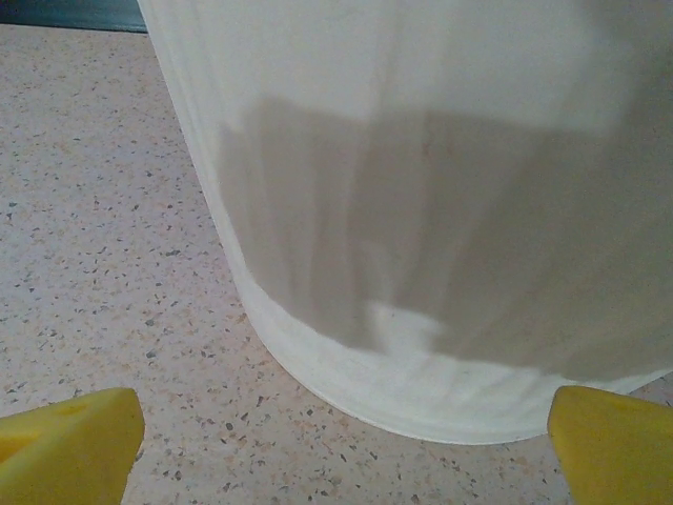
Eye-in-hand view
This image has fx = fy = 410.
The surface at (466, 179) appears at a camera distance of 6.6 cm.
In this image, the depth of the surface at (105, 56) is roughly 37.4 cm.
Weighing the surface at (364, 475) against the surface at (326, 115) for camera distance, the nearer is the surface at (326, 115).
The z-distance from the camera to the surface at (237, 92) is 7.7 cm.
